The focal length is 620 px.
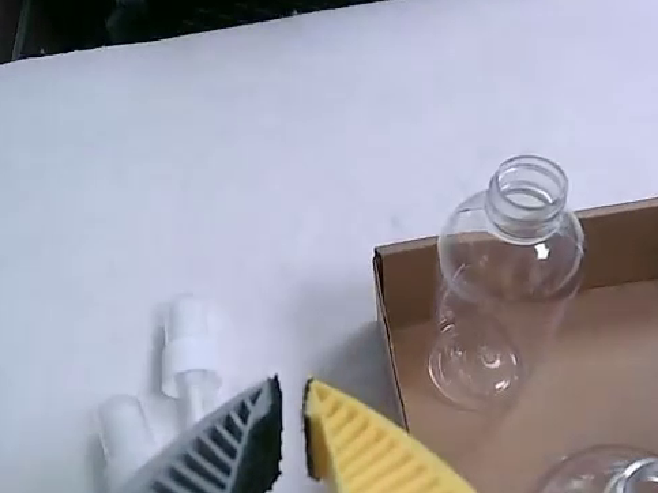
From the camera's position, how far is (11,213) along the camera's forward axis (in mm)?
320

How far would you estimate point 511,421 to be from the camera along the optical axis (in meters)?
0.257

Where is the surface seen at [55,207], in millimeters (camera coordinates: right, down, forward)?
(-143, -20, 321)

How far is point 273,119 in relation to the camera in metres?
0.348

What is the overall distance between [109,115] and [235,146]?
7.9cm

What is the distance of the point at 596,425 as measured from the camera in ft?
0.839

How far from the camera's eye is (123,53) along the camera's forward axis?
37.9 cm

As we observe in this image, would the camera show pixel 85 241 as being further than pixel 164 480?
Yes

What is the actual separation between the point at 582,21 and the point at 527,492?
276 mm

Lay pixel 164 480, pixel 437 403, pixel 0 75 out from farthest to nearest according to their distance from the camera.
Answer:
pixel 0 75
pixel 437 403
pixel 164 480

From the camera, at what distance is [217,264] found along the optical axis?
0.986ft

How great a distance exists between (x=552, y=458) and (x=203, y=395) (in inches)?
5.68

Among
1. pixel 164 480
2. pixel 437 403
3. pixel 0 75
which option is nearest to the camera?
pixel 164 480

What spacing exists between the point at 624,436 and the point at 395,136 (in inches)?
7.14

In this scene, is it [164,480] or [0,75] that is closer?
[164,480]

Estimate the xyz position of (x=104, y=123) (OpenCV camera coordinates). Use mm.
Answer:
(-128, -70, 351)

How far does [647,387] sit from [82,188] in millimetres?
288

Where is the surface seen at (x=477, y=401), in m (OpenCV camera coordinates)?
(0.061, 0.064, 0.255)

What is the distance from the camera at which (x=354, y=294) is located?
0.291 m

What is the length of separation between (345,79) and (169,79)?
0.339 ft

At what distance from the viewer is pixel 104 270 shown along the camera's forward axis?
0.982 feet

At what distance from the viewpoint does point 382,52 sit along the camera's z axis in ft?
1.212
